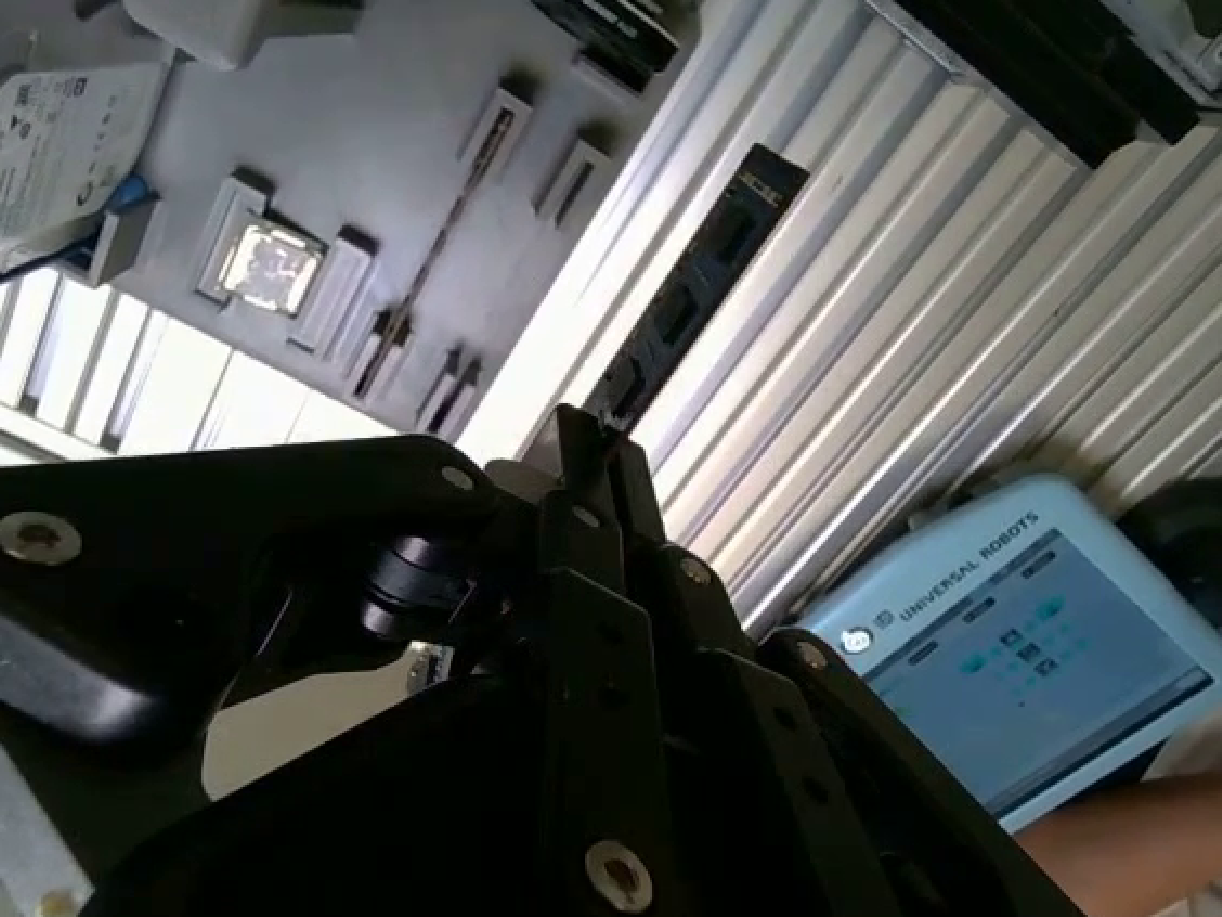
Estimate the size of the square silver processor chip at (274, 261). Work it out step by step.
Physical size ≈ 3.5 cm
Edges: (253, 305), (289, 233)
Apparent size = √((289 − 253)² + (305 − 233)²) = 80 px
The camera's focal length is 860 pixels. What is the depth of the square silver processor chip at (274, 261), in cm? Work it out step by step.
Distance from the camera = focal length × physical size ÷ apparent size = 860 × 3.5 ÷ 80 = 37.6 cm
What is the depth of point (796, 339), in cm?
39.5
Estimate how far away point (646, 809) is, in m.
0.07
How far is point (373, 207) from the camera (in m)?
0.36
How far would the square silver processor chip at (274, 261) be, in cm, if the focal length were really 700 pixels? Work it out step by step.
Distance from the camera = focal length × physical size ÷ apparent size = 700 × 3.5 ÷ 80 = 30.6 cm
